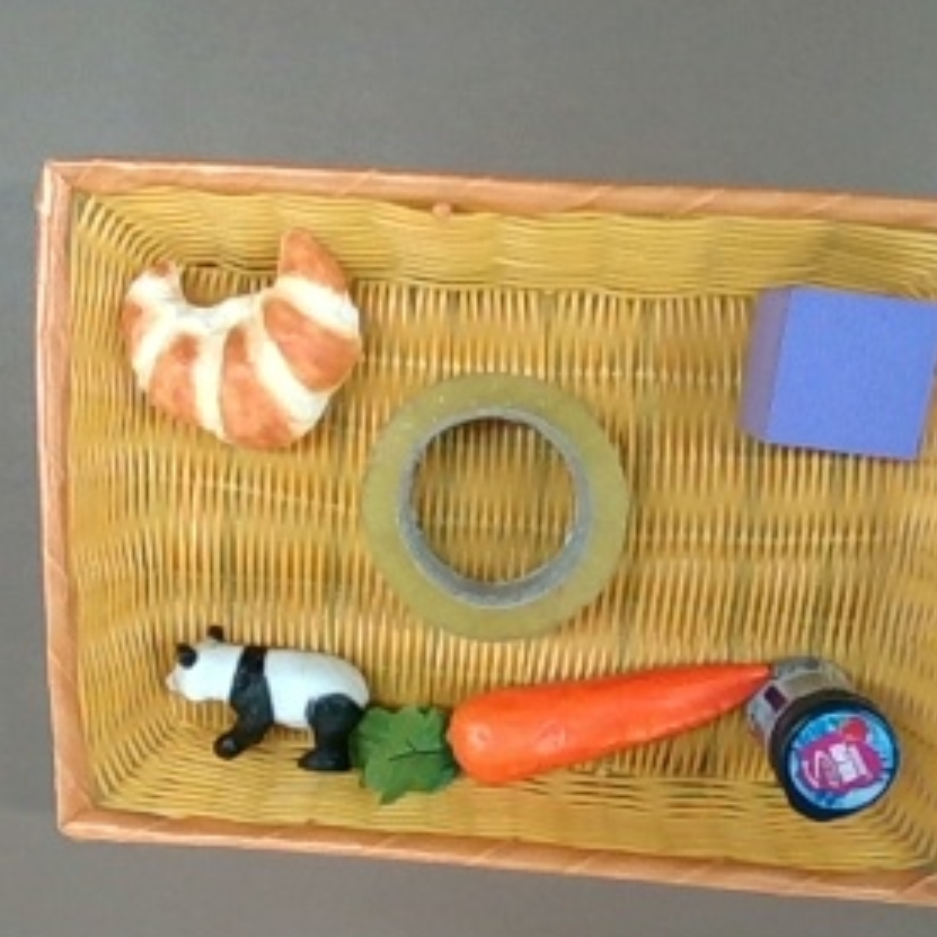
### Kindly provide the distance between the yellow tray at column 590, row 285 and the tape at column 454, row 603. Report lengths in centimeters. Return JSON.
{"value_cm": 14.9}

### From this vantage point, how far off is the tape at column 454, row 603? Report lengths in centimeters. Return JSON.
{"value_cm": 57.2}

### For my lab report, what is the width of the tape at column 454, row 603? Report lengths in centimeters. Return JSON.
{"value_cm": 11.4}

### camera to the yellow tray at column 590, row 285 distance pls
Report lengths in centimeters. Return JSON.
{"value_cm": 56.5}

